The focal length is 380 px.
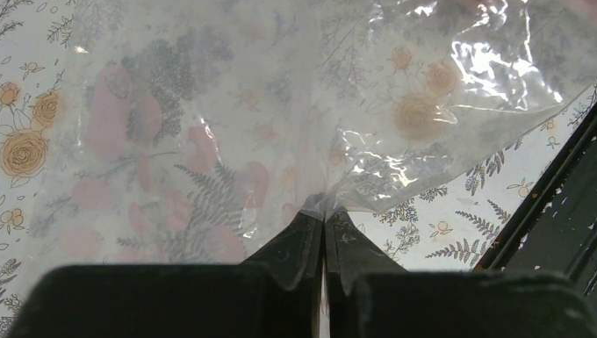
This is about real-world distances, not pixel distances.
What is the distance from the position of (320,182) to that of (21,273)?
0.240 meters

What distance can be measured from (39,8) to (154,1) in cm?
10.2

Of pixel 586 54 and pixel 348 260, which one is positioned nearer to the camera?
pixel 348 260

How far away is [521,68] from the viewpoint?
0.310 m

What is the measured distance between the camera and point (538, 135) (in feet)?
0.980

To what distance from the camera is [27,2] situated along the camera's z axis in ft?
1.148

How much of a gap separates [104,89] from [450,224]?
30.9 cm

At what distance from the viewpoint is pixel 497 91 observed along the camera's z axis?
30.7 centimetres

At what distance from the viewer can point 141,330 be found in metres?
0.032

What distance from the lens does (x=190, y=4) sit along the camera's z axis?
1.115 ft

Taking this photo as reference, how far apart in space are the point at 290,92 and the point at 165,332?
0.298 m

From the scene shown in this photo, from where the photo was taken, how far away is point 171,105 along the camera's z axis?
1.063ft

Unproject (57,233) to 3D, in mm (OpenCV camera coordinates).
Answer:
(-188, 50, 312)

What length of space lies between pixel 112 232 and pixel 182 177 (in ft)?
0.221

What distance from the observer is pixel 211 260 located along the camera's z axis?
0.300 meters

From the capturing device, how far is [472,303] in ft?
0.102

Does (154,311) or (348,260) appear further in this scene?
(348,260)

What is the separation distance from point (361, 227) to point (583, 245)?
6.95 inches

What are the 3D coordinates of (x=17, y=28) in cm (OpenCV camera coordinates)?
(-24.6, -12.4, 34.6)

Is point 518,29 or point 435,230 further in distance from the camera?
point 518,29

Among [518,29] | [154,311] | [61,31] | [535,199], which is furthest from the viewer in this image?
[61,31]

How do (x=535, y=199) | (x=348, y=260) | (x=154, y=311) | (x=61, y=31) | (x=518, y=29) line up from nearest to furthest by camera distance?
(x=154, y=311)
(x=348, y=260)
(x=535, y=199)
(x=518, y=29)
(x=61, y=31)

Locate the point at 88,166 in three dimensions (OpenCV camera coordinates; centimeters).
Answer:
(-17.0, -0.3, 32.0)
